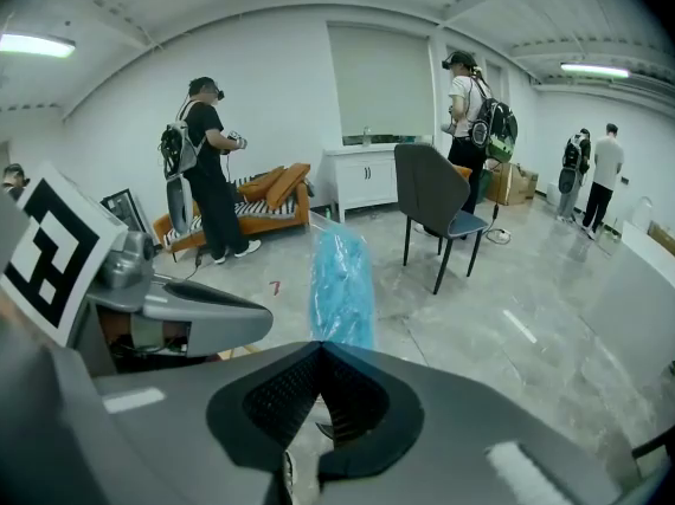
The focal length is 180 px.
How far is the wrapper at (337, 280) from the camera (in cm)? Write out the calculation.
Physical size ~ 4.6 cm
Edge pixels: (312, 280), (372, 280)
Size in the image = 372 - 312 = 60 px
Depth = focal length * physical size / size in the image = 180 * 4.6 / 60 = 13.8 cm
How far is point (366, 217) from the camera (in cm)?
205.4
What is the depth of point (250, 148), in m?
1.829
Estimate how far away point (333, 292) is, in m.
0.127
